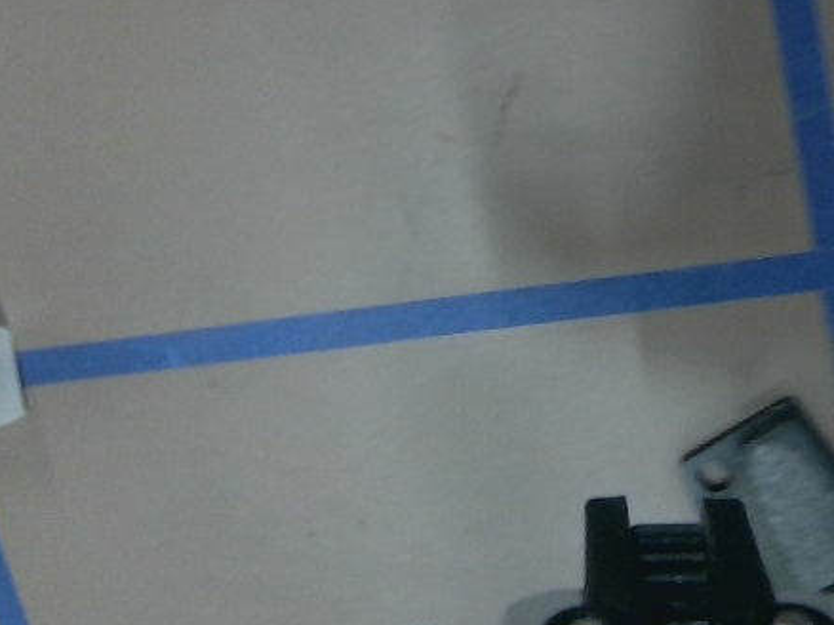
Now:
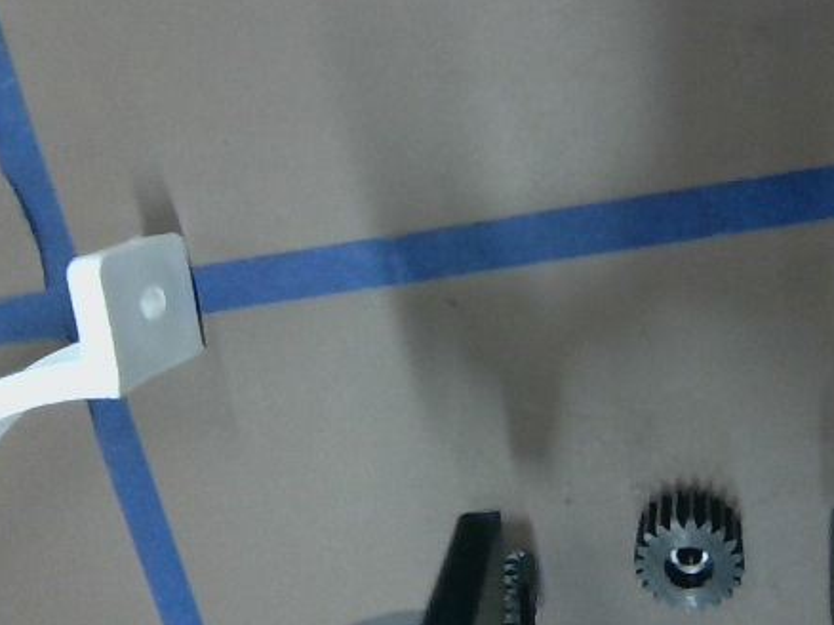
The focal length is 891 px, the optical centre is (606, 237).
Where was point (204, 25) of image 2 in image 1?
out of view
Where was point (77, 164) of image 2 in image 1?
out of view
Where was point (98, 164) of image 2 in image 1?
out of view
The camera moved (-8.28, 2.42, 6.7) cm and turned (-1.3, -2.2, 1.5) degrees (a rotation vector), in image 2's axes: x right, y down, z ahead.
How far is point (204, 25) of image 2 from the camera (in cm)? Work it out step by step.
Match in image 1: out of view, so can't triangulate
Depth ~ 16.7 cm
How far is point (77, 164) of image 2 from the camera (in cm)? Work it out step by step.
Match in image 1: out of view, so can't triangulate
Depth ~ 17.7 cm
